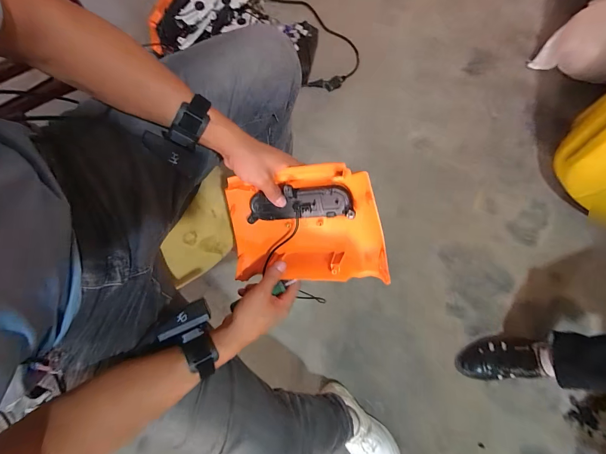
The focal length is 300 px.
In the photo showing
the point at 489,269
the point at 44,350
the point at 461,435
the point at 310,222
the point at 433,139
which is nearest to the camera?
the point at 44,350

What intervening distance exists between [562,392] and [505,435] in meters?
0.193

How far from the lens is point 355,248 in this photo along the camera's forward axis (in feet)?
1.457

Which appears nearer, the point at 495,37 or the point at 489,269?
the point at 489,269

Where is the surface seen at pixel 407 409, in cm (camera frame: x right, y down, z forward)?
(28.3, 49.7, 80.2)

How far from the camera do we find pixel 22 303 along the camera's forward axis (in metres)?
0.250

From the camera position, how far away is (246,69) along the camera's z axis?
0.396 metres

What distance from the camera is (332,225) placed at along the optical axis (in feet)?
1.460

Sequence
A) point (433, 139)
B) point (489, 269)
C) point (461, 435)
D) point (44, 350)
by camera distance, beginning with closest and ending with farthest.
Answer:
1. point (44, 350)
2. point (461, 435)
3. point (489, 269)
4. point (433, 139)

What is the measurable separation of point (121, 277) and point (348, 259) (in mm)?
319

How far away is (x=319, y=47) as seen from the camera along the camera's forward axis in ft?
3.311

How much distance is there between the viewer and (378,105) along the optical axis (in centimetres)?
101.5

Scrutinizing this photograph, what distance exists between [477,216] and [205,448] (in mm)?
909

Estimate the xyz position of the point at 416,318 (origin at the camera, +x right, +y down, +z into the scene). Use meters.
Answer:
(0.314, 0.253, 0.818)

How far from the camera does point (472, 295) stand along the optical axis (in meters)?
0.869

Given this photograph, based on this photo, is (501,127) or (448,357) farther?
(501,127)

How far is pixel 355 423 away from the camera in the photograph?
0.711 meters

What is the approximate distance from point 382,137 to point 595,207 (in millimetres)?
640

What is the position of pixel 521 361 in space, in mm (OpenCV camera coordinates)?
(556, 343, 752)

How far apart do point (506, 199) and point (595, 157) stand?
223mm

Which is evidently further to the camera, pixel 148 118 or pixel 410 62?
pixel 410 62

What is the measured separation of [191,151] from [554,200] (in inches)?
43.82

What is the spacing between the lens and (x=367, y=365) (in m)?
0.848
